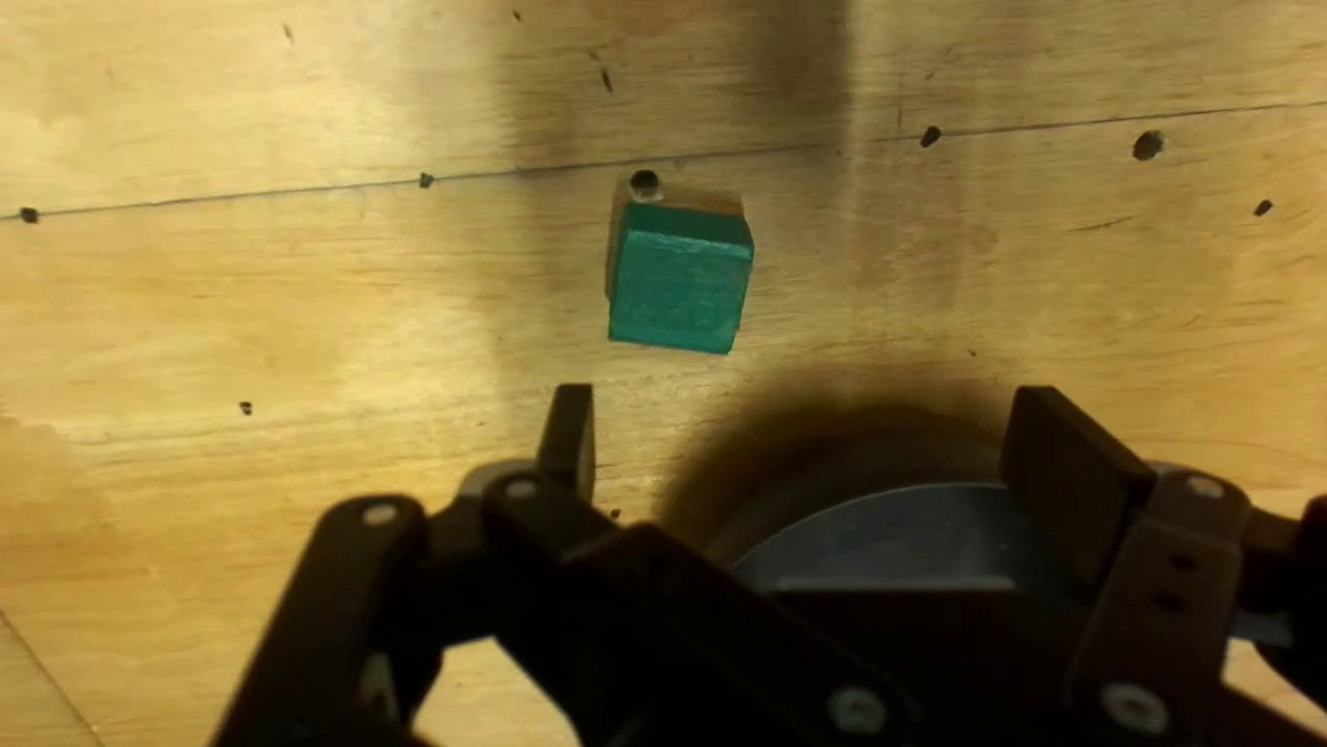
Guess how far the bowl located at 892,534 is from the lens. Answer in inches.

11.0 inches, roughly.

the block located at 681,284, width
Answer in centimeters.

3.9 centimeters, roughly.

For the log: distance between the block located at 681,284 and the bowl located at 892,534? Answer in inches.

It comes to 5.2 inches.

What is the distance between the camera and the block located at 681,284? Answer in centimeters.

I'd estimate 21.3 centimeters.

